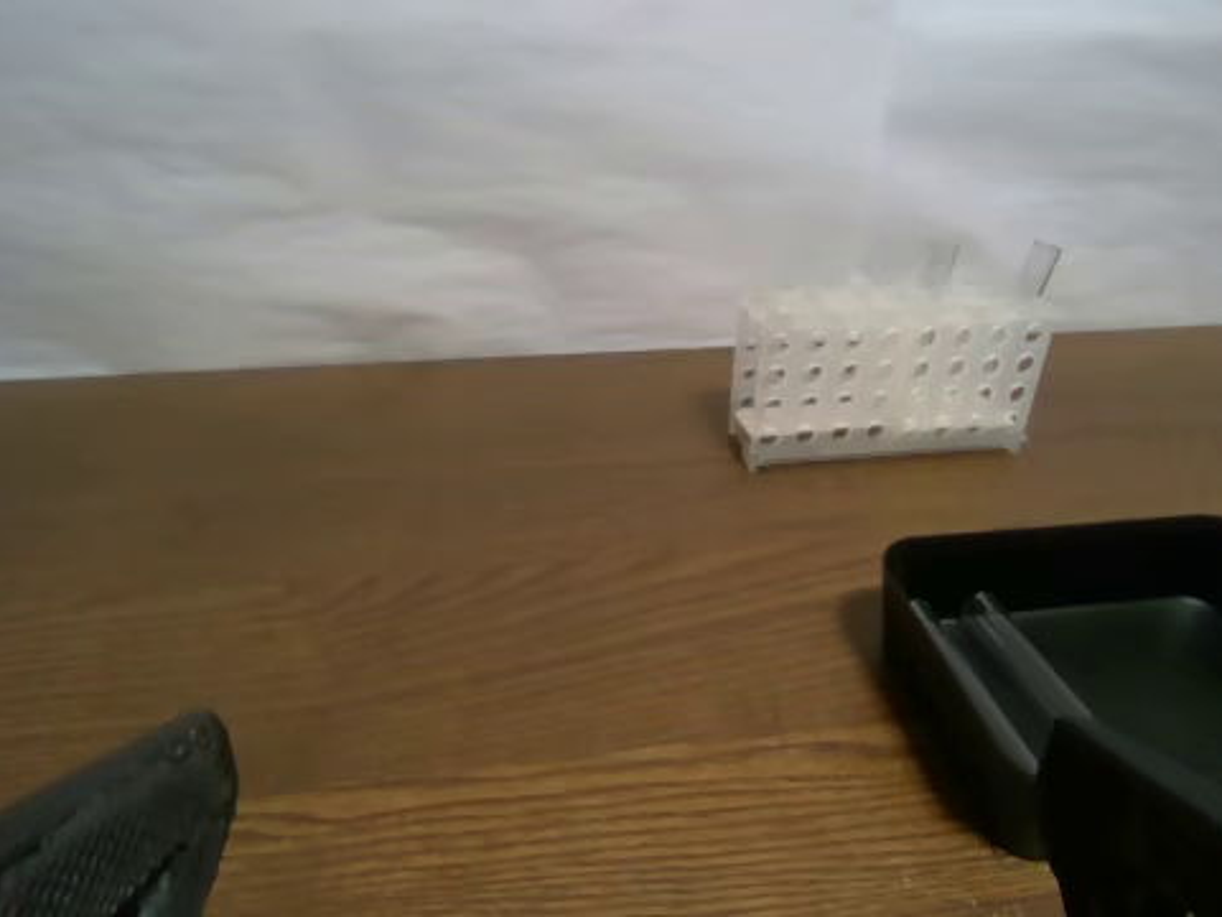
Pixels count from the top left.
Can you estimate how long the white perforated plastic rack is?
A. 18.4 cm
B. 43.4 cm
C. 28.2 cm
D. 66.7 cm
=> A
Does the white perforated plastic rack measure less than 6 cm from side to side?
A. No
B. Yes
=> A
